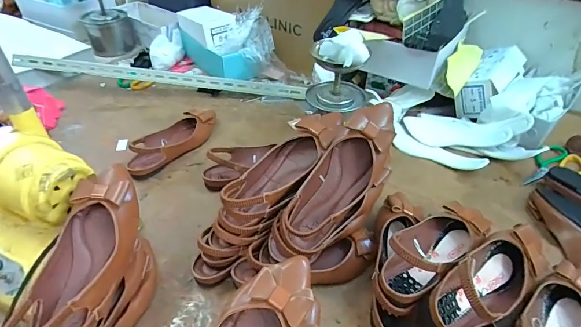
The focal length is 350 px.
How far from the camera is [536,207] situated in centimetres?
67.7

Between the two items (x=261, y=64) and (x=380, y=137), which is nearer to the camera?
(x=380, y=137)

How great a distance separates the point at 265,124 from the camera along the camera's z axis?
90.8 cm

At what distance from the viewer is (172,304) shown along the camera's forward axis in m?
0.543

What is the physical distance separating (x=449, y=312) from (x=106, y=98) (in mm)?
986

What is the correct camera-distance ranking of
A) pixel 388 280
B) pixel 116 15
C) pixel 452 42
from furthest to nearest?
1. pixel 116 15
2. pixel 452 42
3. pixel 388 280

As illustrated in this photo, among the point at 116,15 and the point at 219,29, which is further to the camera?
the point at 116,15

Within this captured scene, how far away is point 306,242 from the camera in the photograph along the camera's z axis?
549 mm

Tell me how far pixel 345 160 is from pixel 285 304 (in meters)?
0.250

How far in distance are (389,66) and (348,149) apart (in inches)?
17.63

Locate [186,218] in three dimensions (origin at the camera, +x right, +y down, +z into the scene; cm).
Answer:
(-20.3, 10.6, 67.7)

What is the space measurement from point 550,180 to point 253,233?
0.638 metres

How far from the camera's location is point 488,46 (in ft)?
3.546

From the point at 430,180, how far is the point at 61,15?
4.458ft

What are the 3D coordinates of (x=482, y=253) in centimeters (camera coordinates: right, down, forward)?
(28.6, 13.4, 51.9)

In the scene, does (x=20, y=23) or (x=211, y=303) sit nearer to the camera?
(x=211, y=303)

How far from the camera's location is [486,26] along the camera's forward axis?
1.061 meters

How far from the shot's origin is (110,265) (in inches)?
17.96

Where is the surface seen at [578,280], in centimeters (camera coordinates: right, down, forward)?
(41.9, 17.0, 50.7)

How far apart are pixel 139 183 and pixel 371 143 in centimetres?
49.5

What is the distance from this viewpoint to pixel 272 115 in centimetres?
94.0

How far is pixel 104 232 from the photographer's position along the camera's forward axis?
0.501 metres

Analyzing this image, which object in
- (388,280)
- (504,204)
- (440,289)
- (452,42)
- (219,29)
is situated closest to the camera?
(440,289)
